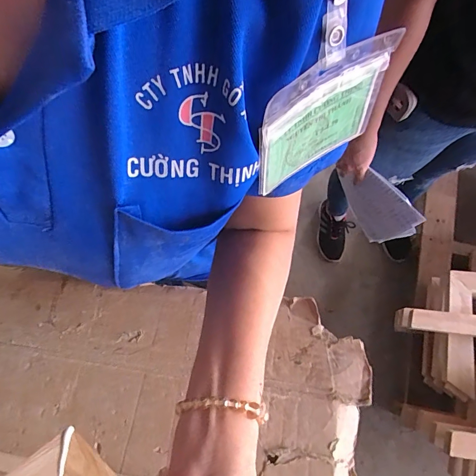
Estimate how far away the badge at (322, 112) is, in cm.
22.2
